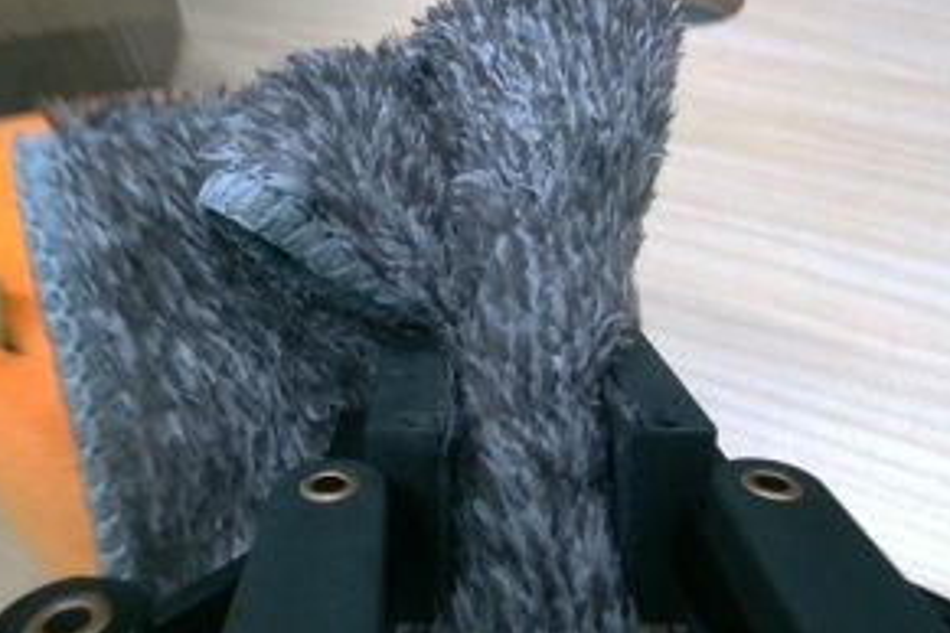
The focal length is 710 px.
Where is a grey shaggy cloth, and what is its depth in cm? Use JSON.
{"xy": [409, 187], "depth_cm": 9.5}
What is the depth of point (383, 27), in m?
0.35
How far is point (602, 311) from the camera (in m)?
0.09
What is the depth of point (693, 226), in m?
0.25
